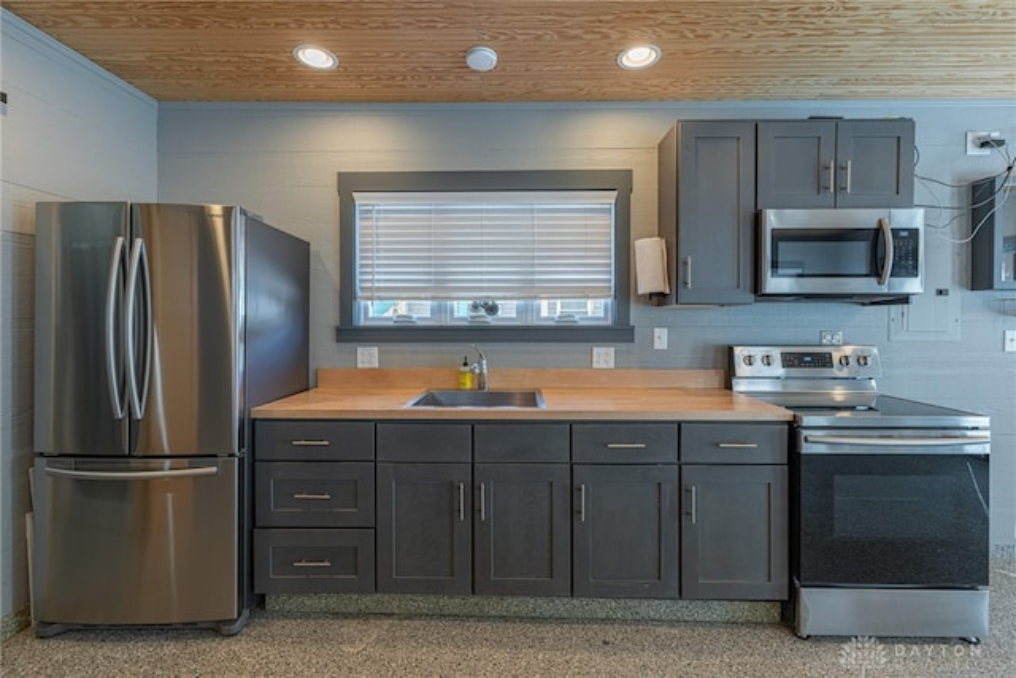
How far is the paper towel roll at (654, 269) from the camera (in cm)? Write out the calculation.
Edges: (649, 237), (653, 294)
Physical size: about 29.3 cm
Size in the image = sqrt((653 - 649)^2 + (294 - 237)^2) = 57 px
Focal length: about 480 px
Distance = focal length * physical size / size in the image = 480 * 29.3 / 57 = 246.7 cm
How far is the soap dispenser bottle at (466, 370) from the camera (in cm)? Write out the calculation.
Edges: (467, 355), (465, 390)
Physical size: about 18.9 cm
Size in the image = sqrt((467 - 465)^2 + (390 - 355)^2) = 35 px
Distance = focal length * physical size / size in the image = 480 * 18.9 / 35 = 259.2 cm
